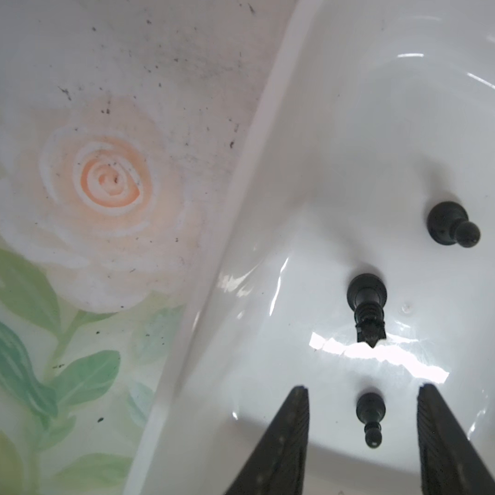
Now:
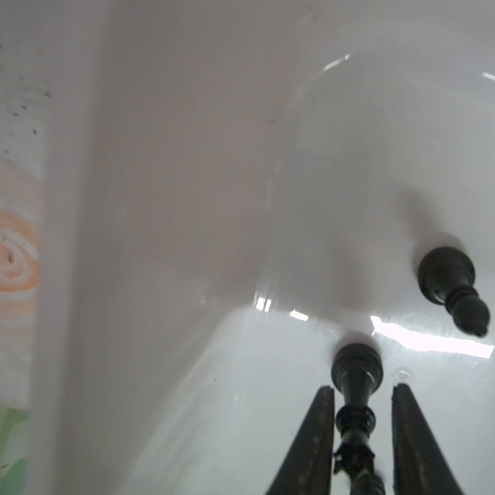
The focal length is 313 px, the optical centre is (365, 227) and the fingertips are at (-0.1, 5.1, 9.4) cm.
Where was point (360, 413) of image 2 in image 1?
[372, 307]
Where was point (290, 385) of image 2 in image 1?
[312, 306]
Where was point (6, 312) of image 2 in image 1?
[100, 224]
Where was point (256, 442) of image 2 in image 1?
[281, 357]
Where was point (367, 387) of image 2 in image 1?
[377, 297]
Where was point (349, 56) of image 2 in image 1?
[401, 55]
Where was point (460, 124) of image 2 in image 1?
[465, 114]
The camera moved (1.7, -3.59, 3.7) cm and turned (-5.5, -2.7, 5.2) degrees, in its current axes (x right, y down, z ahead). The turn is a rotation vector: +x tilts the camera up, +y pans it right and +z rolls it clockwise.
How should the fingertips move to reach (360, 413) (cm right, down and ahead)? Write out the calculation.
Same point in image 1: (372, 307)
Lens distortion: small
Without the rotation = (372, 307) rotated by (5.5, 2.7, -5.2) degrees = (392, 274)
Parallax in y = 274 - 413 = -139 px
Pixels from centre = 274 - 227 = 47 px
Depth = (focal length × move down - pixels from centre × move ahead) / parallax = (313 × (-3.59) - 47 × 3.7) / (-139) = (-1123.67 - 173.9) / (-139) = -1297.57 / (-139) = 9.3 cm
Right of the camera ≈ -0.1 cm
Down from the camera ≈ 5.2 cm
From the fingertips = (right, down, depth) - fingertips = (-0.1, 5.2, 9.3) - (-0.1, 5.1, 9.4) = (0.0, 0.1, -0.1) cm
Is that point where the fingertips would close? yes
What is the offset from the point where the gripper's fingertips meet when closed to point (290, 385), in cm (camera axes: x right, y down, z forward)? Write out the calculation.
Same point in image 1: (312, 306)
Lens distortion: small
Without the rotation = (312, 306) rotated by (5.5, 2.7, -5.2) degrees = (334, 278)
Parallax in y = 278 - 385 = -107 px
Pixels from centre = 278 - 227 = 51 px
Depth = (focal length × move down - pixels from centre × move ahead) / parallax = (313 × (-3.59) - 51 × 3.7) / (-107) = (-1123.67 - 188.7) / (-107) = -1312.37 / (-107) = 12.3 cm
Right of the camera ≈ -2.9 cm
Down from the camera ≈ 5.8 cm
From the fingertips = (right, down, depth) - fingertips = (-2.9, 5.8, 12.3) - (-0.1, 5.1, 9.4) = (-2.8, 0.7, 2.9) cm
Is that point where the fingertips would close? no
